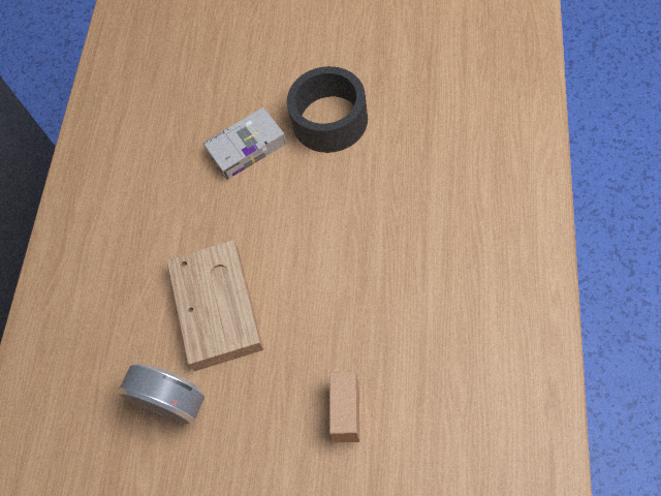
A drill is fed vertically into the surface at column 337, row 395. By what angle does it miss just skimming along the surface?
90 deg
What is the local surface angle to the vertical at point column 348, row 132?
0 deg
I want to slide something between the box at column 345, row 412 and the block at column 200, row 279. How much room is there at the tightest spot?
9cm
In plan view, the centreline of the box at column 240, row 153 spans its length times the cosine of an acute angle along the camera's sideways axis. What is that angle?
33 deg
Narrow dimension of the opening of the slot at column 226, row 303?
2cm
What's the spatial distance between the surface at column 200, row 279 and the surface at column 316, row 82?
29cm
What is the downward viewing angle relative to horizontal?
63 deg
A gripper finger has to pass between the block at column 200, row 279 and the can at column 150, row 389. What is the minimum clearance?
2cm
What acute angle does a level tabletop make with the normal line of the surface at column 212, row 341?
90 deg
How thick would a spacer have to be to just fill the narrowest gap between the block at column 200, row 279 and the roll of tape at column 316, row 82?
16cm
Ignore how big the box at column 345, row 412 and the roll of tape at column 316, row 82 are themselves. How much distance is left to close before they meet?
30cm
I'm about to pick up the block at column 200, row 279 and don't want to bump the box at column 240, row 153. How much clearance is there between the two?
10cm
